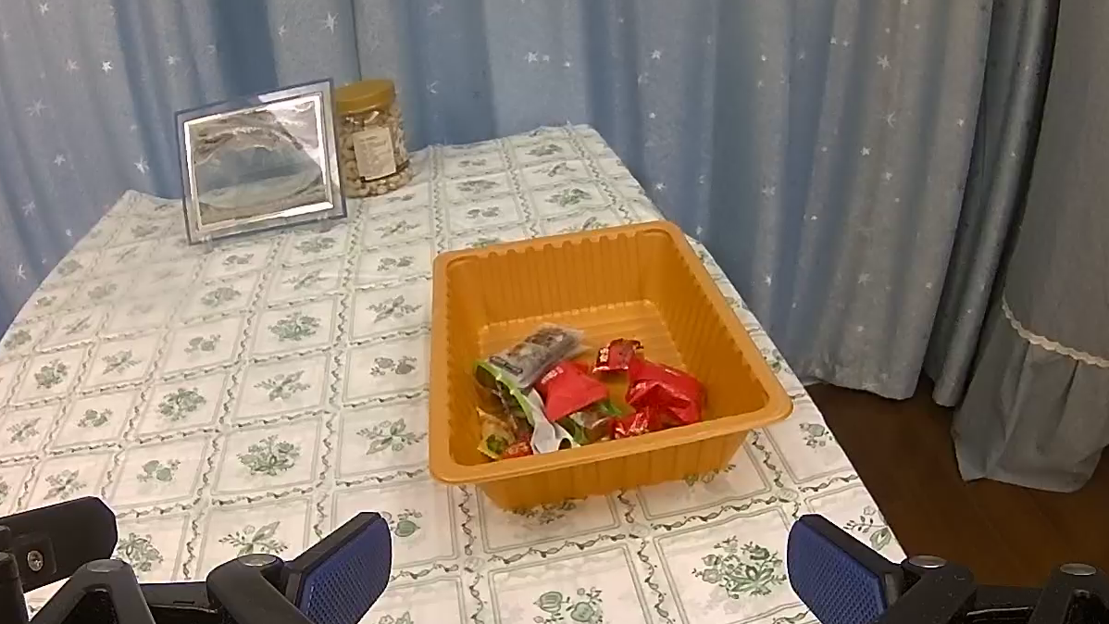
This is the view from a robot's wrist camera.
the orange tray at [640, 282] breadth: 21 centimetres
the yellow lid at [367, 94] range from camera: 80 centimetres
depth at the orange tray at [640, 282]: 61 centimetres
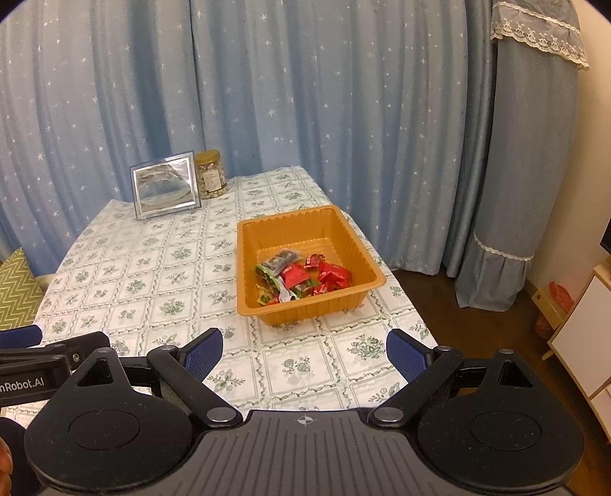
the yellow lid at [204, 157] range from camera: 79 centimetres
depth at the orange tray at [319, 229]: 61 centimetres
